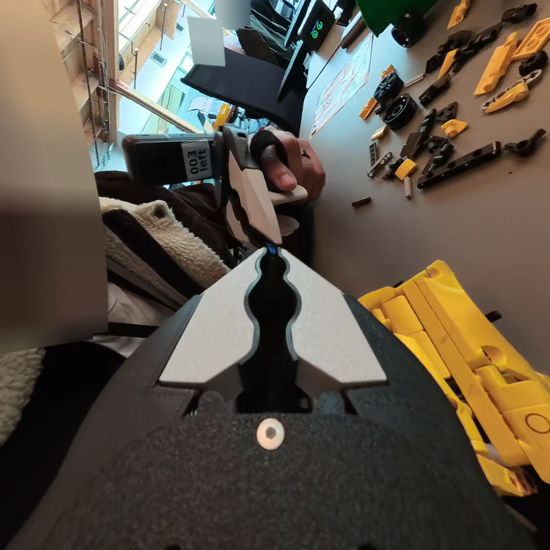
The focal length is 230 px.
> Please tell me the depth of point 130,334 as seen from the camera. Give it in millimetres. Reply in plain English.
In this image, the depth of point 130,334 is roughly 269 millimeters.
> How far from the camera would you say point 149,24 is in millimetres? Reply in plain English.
Looking through the camera, point 149,24 is about 4859 millimeters away.
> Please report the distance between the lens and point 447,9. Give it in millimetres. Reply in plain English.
Point 447,9 sits 252 millimeters from the camera.
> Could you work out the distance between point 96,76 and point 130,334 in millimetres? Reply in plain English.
Point 130,334 lies at a distance from point 96,76 of about 6573 millimeters.
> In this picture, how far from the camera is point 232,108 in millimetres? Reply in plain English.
The camera is separated from point 232,108 by 3018 millimeters.
